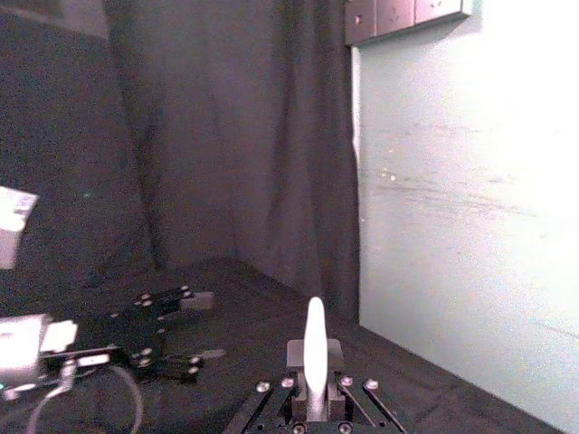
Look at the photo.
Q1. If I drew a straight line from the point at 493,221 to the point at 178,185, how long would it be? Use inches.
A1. Approx. 24.9 in

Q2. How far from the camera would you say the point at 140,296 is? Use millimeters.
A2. Approx. 371 mm

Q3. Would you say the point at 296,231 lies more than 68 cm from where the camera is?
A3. Yep

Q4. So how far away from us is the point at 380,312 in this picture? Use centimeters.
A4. Approx. 90.4 cm

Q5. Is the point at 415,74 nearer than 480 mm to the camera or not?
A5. Nope

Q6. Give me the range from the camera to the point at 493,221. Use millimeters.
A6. Approx. 649 mm

